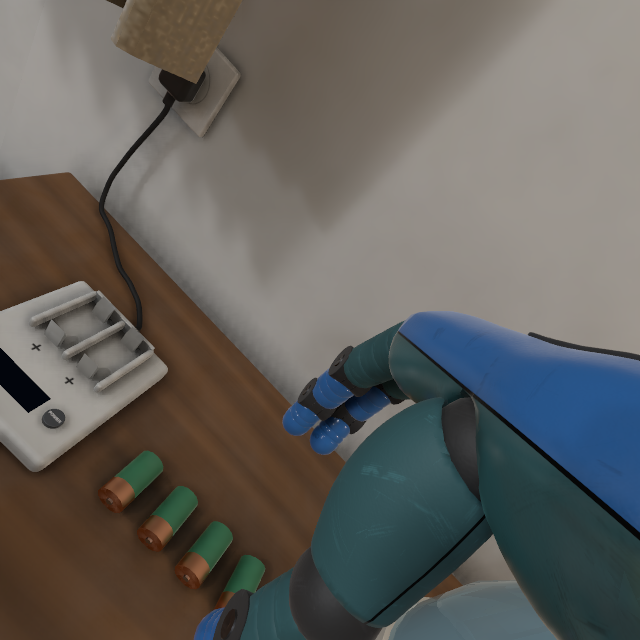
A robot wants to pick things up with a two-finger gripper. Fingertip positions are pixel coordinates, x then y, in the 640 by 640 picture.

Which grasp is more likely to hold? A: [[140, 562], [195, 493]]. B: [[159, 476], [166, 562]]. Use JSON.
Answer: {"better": "A", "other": "slips"}

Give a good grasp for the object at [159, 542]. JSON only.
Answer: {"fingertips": [[146, 499], [183, 539]]}

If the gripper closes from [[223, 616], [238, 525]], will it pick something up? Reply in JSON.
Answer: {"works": false, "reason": "slips"}

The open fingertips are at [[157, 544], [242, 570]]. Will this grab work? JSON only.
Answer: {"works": false, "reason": "blocked"}

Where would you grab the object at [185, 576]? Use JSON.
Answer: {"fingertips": [[181, 535], [218, 575]]}

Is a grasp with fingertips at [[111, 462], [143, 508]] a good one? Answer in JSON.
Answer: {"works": true}

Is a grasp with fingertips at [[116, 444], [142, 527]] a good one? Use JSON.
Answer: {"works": false, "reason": "blocked"}

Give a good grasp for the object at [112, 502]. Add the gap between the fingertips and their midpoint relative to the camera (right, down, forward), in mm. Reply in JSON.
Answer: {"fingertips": [[109, 463], [147, 503]], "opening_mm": 47, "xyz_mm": [-166, 142, 363]}

